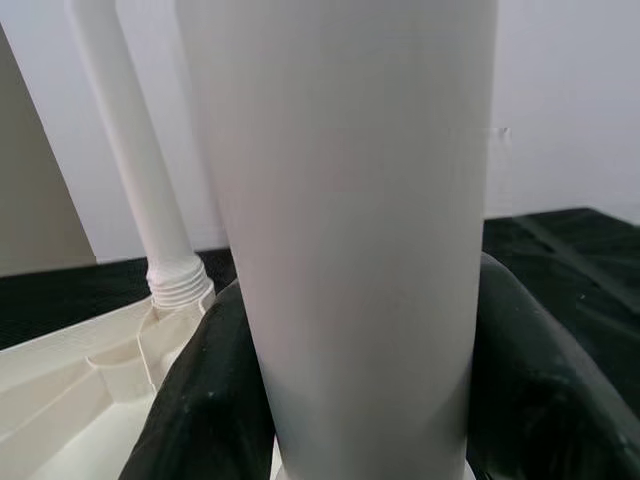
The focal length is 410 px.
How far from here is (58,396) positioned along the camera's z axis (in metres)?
0.307

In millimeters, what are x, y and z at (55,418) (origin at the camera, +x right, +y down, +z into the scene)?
(-195, 135, 297)

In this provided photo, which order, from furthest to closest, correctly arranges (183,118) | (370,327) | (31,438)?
1. (183,118)
2. (31,438)
3. (370,327)

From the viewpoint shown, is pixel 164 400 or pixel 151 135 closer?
pixel 164 400

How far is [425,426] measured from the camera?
0.060m

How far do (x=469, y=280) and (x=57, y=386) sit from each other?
368 mm

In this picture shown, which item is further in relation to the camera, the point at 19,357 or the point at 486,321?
the point at 19,357

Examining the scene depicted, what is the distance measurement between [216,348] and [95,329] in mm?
391

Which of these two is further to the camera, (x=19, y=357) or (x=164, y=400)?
(x=19, y=357)

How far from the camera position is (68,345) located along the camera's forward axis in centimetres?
36.9

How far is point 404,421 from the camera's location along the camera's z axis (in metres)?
0.059

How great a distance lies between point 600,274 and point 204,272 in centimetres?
43.2

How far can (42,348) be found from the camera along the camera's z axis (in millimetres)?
364

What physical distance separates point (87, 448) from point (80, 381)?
0.050 metres

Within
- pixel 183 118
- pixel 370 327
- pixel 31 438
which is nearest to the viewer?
pixel 370 327

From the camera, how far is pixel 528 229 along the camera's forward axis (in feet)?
1.916

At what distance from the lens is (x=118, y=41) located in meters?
0.325

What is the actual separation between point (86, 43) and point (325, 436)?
1.169 ft

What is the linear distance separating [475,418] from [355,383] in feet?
0.071

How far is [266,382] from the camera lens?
63 millimetres

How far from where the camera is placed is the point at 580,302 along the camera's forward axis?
401 millimetres

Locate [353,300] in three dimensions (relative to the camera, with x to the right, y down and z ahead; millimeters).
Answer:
(4, 9, 53)

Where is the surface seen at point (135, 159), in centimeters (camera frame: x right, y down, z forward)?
(-16.9, -6.9, 37.0)
